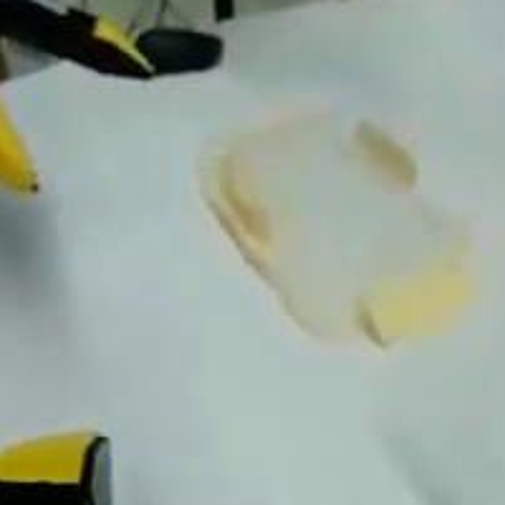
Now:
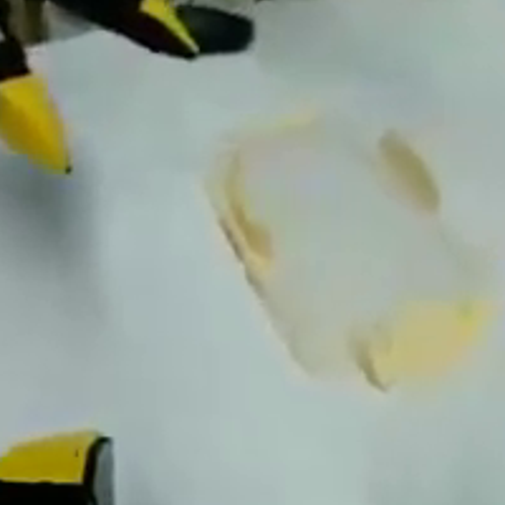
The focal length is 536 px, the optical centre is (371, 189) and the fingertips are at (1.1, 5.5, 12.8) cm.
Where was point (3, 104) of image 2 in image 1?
out of view
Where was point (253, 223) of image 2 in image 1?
[251, 209]
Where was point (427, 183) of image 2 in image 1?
[404, 163]
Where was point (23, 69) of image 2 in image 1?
out of view
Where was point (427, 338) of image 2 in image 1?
[419, 299]
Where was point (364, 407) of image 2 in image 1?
[368, 364]
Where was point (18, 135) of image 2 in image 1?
out of view
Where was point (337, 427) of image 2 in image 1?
[346, 384]
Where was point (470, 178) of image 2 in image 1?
[444, 156]
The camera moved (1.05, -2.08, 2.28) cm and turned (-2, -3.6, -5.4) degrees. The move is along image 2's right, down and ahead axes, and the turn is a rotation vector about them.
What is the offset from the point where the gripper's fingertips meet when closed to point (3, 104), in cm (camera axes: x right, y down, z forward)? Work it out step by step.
In image 1: out of view, so can't triangulate
Depth ≈ 19.3 cm
Right of the camera ≈ -16.1 cm
Down from the camera ≈ -3.7 cm
From the fingertips = (right, down, depth) − fingertips = (-16.1, -3.7, 19.3) − (1.1, 5.5, 12.8) = (-17.2, -9.2, 6.5) cm
Between the fingers? no
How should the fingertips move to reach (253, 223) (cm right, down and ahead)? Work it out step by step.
In image 1: (251, 209)
Lens distortion: small
Corrected for the turn = (251, 209) rotated by (2, 3.6, 5.4) degrees = (285, 181)
Shift in y = 181 − 223 = -42 px
Pixels from centre = 181 − 189 = -8 px
Depth = (focal length × move down − pixels from centre × move ahead) / shift = (536 × (-2.08) − (-8) × 2.28) / (-42) = (-1114.88 − (-18.24)) / (-42) = -1096.64 / (-42) = 26.1 cm
Right of the camera = (x − centre x) × depth / focal length = (253 − 371) × 26.1 / 536 = -5.7 cm
Down from the camera = (y − centre y) × depth / focal length = (223 − 189) × 26.1 / 536 = 1.7 cm
From the fingertips = (right, down, depth) − fingertips = (-5.7, 1.7, 26.1) − (1.1, 5.5, 12.8) = (-6.8, -3.8, 13.3) cm
Between the fingers? no
